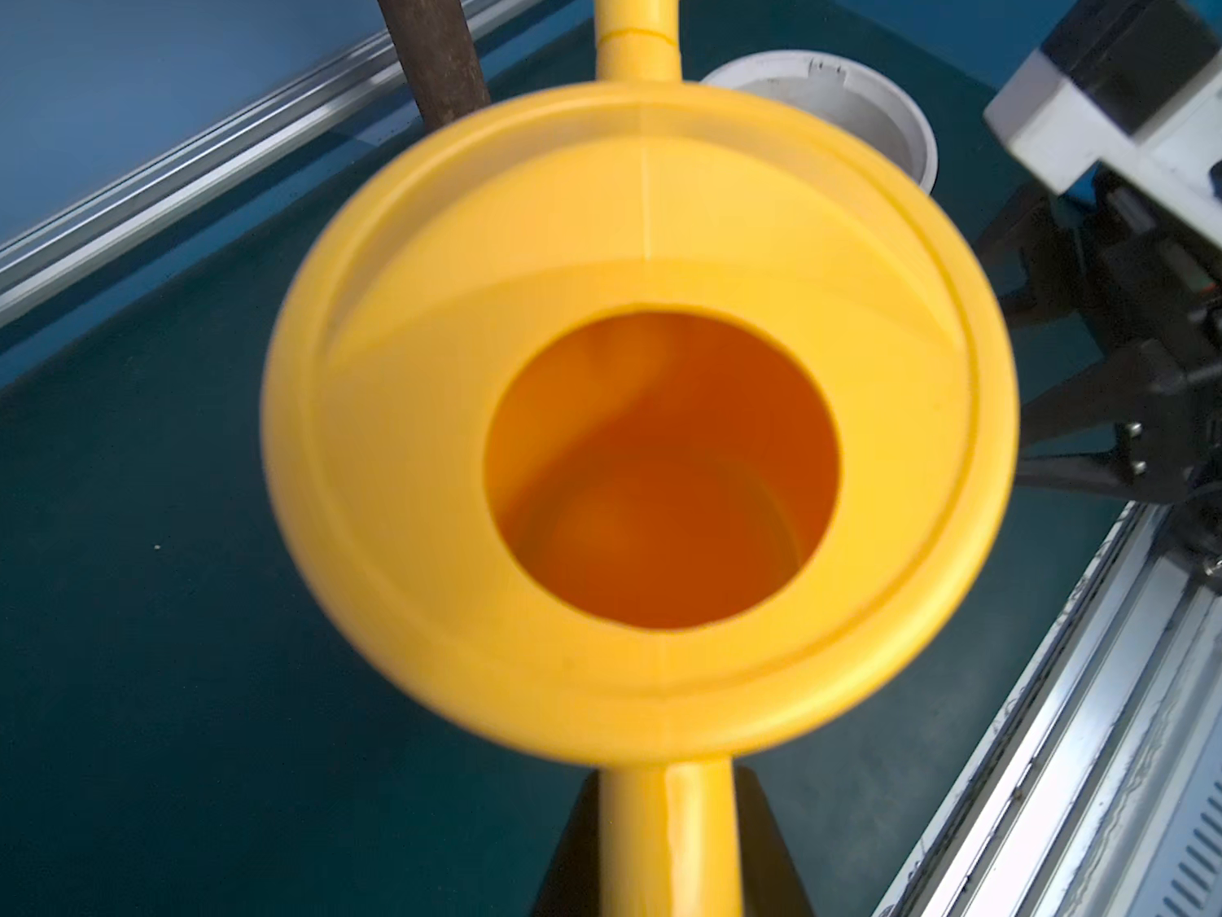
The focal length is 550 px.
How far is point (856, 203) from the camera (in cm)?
6.9
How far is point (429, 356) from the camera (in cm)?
6.1
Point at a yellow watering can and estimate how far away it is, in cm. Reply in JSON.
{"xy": [646, 314], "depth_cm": 6.6}
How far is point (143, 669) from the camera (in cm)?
35.6
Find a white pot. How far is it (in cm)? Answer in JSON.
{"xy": [847, 94], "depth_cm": 38.0}
